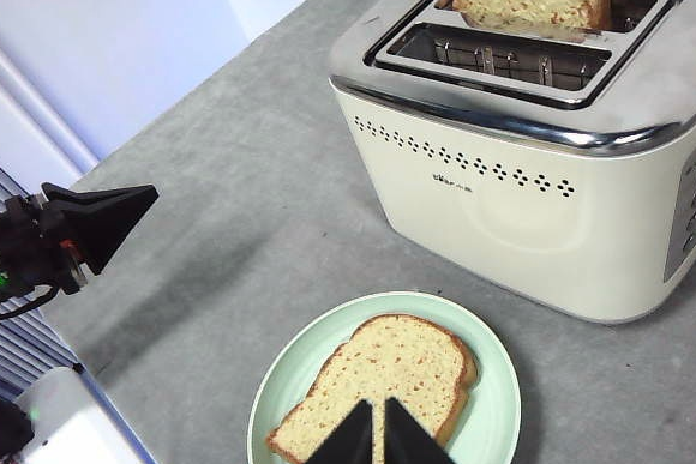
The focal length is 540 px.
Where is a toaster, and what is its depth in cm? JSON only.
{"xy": [551, 157], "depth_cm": 28.2}
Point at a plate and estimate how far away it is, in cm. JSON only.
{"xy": [481, 445], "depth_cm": 36.7}
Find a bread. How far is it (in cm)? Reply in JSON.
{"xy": [405, 357], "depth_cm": 40.8}
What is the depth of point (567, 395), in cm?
37.6
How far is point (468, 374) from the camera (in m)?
0.385
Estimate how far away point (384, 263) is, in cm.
50.0
